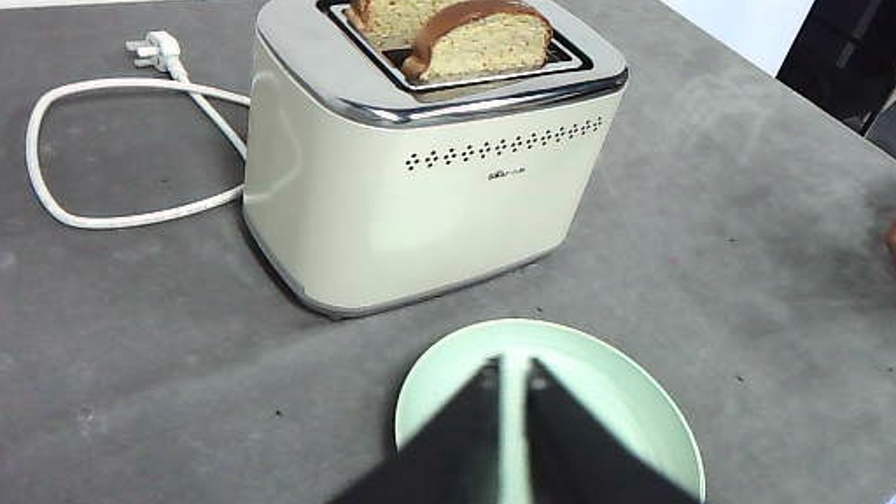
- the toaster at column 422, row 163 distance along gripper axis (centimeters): 34.7
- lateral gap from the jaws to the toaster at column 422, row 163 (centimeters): 5.5 left
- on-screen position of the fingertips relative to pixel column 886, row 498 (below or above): above
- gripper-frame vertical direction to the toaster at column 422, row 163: down
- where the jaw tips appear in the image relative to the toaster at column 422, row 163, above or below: below
